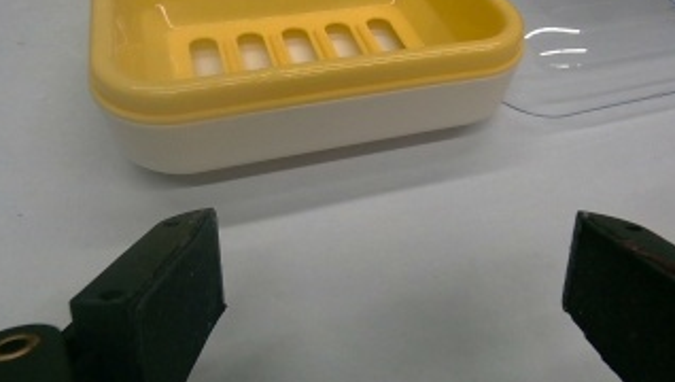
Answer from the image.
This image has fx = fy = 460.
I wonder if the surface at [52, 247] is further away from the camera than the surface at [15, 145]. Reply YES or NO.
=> NO
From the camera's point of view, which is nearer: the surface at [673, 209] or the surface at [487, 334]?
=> the surface at [487, 334]
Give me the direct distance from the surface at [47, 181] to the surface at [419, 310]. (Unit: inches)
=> 7.4 inches
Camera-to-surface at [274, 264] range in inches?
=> 7.9 inches
